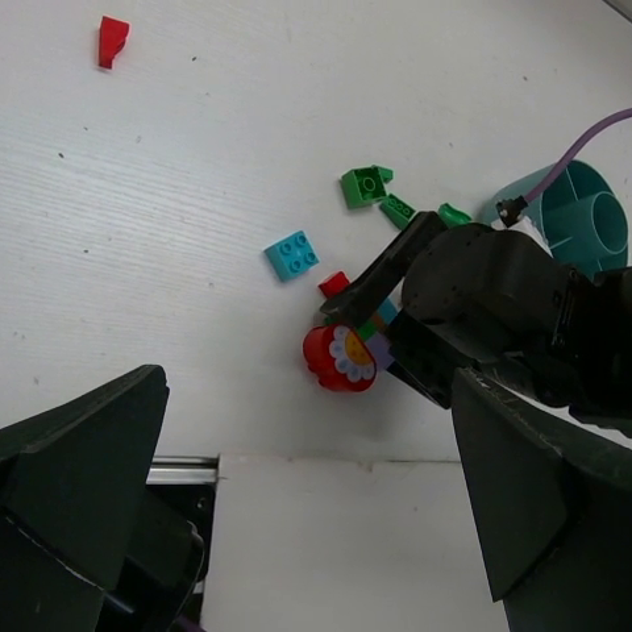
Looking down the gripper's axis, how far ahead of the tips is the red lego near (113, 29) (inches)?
around 13 in
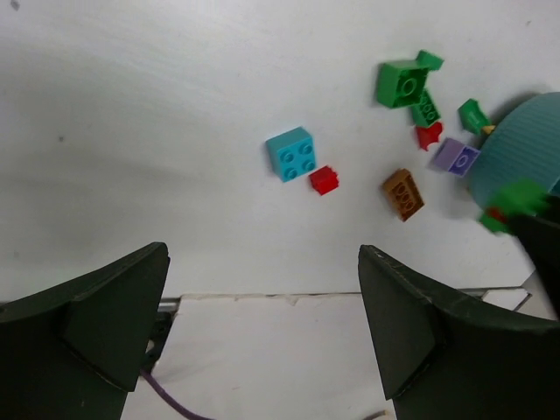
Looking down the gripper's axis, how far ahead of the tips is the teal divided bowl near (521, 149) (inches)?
around 7 in
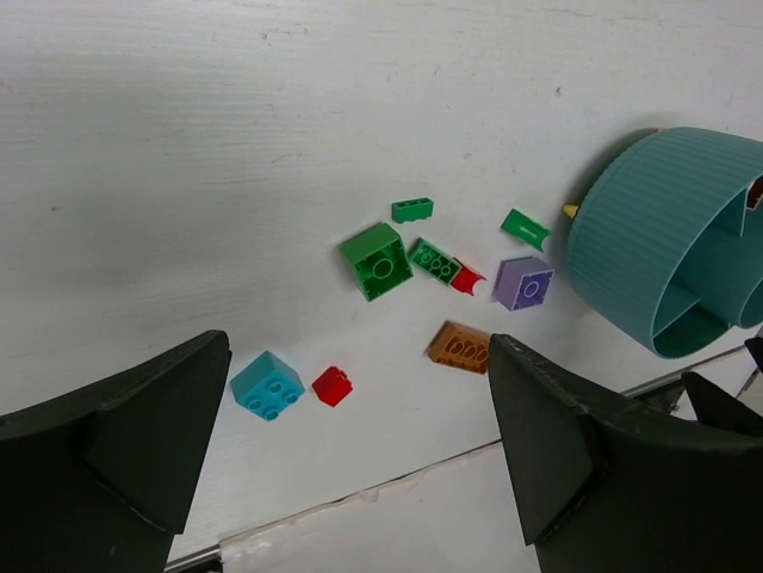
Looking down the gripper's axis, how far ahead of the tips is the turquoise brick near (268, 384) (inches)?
around 2 in
